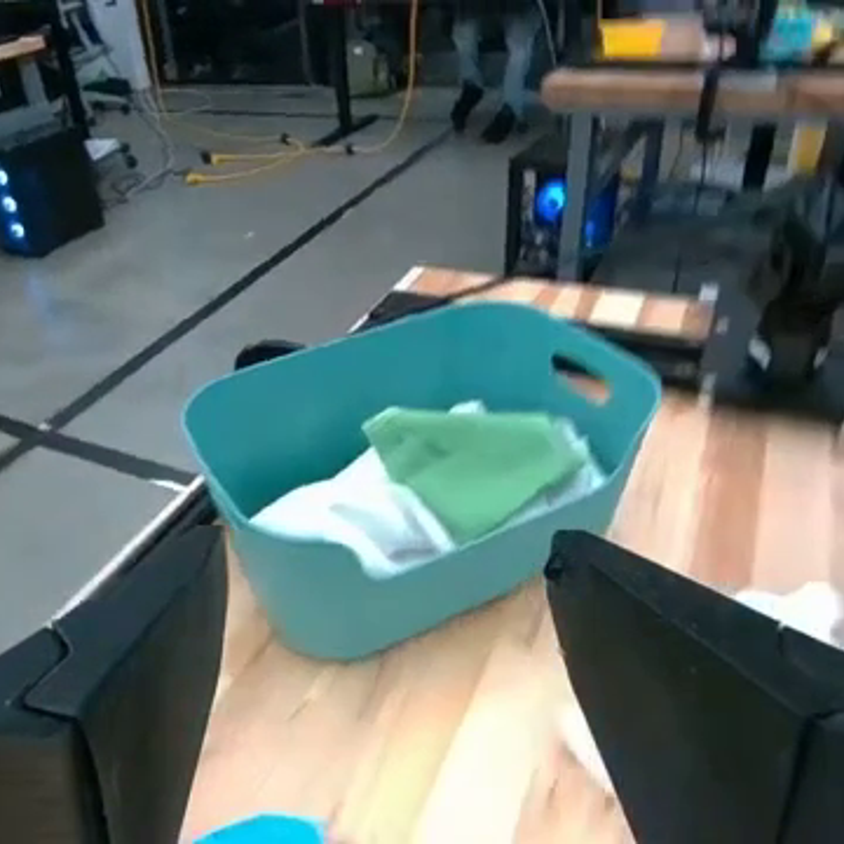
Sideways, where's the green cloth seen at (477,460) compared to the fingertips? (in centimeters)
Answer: 8.4 cm to the right
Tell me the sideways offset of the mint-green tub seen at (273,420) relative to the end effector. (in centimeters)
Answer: 5.1 cm to the left
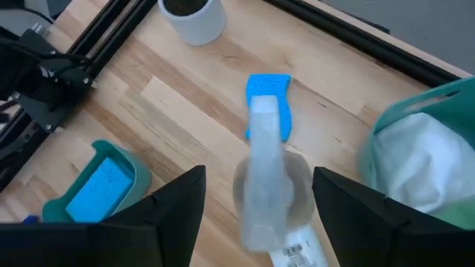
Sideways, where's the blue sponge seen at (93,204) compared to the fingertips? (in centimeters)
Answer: 23.5 cm to the left
